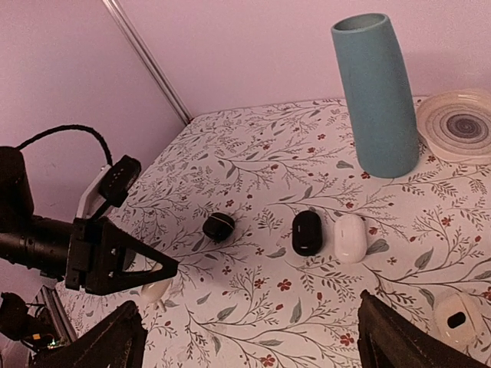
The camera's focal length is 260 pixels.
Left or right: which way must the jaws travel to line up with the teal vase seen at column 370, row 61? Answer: right
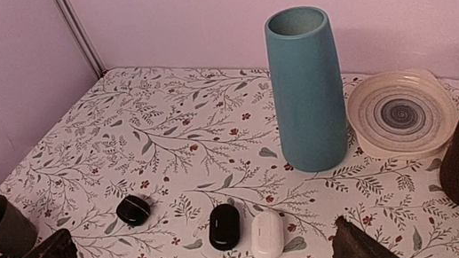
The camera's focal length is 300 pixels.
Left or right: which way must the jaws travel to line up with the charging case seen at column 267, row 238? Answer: right
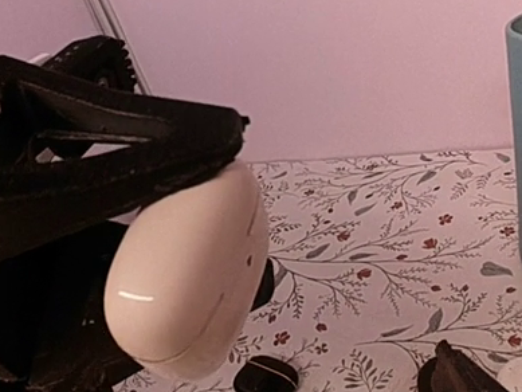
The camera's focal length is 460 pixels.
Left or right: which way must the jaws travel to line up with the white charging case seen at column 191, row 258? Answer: left
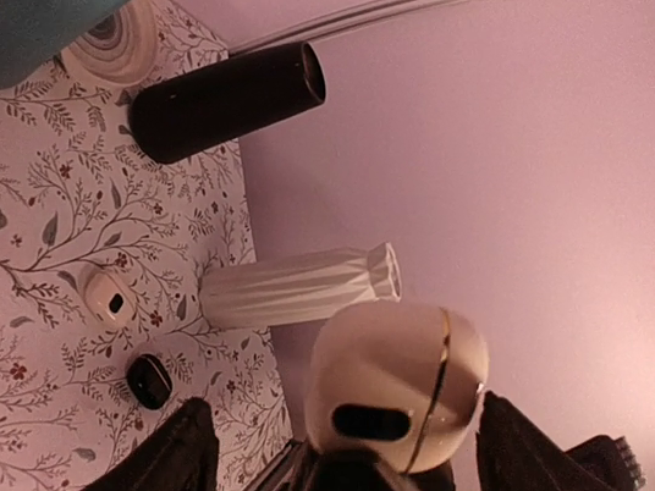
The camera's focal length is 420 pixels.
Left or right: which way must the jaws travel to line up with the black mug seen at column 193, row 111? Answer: left
